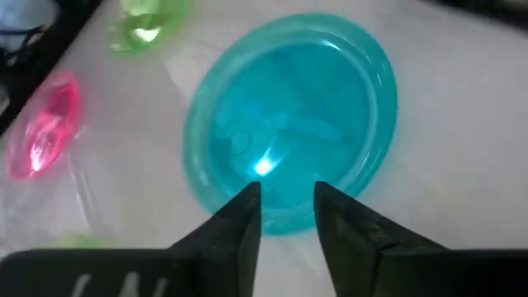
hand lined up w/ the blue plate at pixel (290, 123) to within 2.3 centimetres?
yes
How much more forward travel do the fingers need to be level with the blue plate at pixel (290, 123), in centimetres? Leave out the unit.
8.8
